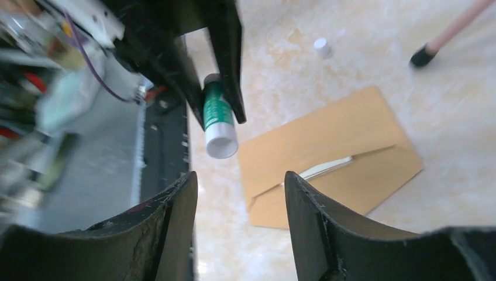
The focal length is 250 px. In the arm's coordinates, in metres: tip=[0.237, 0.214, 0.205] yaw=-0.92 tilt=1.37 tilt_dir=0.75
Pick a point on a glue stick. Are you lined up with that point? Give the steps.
Glue stick: pixel (221, 140)
Spot straight below the gripper: (315, 226)
Error right in the image ≈ -0.004 m
Error up in the image ≈ 0.017 m
Image right, in the arm's axes = (cos(yaw), sin(yaw)) = (cos(-0.92), sin(-0.92)) = (0.606, -0.796)
Image up, in the arm's axes = (-sin(yaw), cos(yaw)) = (0.796, 0.606)
Move = error right × image right + error up × image up = -0.004 × (0.606, -0.796) + 0.017 × (0.796, 0.606) = (0.011, 0.013) m
Goal = tip + move = (0.237, 0.214) + (0.011, 0.013) = (0.248, 0.227) m
Length of the move = √(0.011² + 0.013²) = 0.017 m
Lined up (within 0.02 m)? 0.017 < 0.02, so yes
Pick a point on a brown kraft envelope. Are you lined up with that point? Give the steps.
Brown kraft envelope: pixel (352, 128)
Spot straight below the gripper: (315, 226)
Error right in the image ≈ 0.064 m
Error up in the image ≈ 0.117 m
Image right, in the arm's axes = (cos(yaw), sin(yaw)) = (cos(-0.92), sin(-0.92)) = (0.606, -0.796)
Image up, in the arm's axes = (-sin(yaw), cos(yaw)) = (0.796, 0.606)
Move = error right × image right + error up × image up = 0.064 × (0.606, -0.796) + 0.117 × (0.796, 0.606) = (0.132, 0.020) m
Goal = tip + move = (0.237, 0.214) + (0.132, 0.020) = (0.369, 0.234) m
Length of the move = √(0.132² + 0.020²) = 0.134 m
Lined up (within 0.02 m)? 0.134 ≥ 0.02, so no
